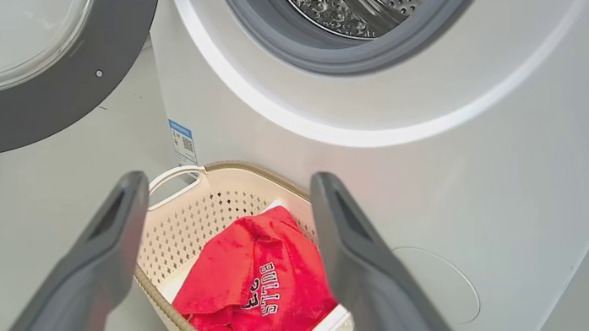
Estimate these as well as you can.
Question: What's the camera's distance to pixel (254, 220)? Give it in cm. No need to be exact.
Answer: 50

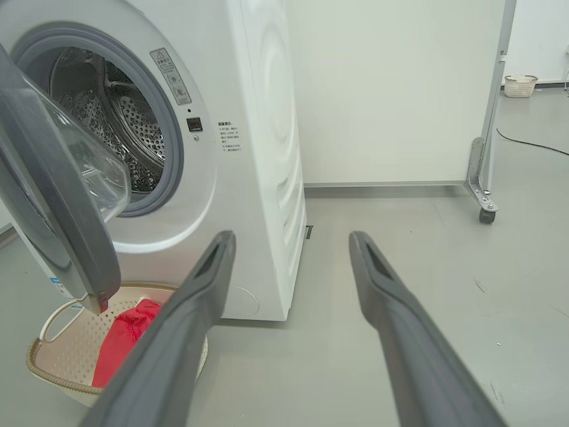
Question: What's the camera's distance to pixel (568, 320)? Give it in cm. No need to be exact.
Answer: 54

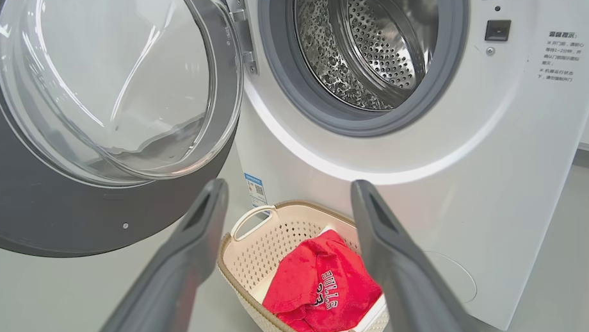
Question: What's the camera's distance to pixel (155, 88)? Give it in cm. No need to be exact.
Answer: 36

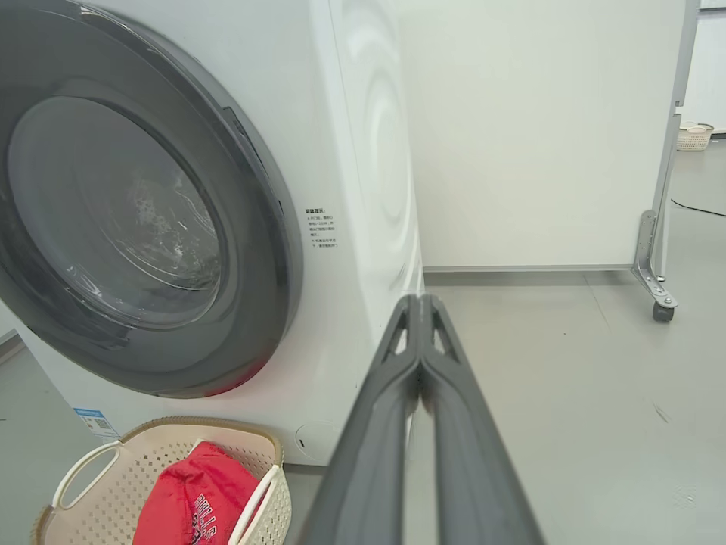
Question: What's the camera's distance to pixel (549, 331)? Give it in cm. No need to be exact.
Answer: 82

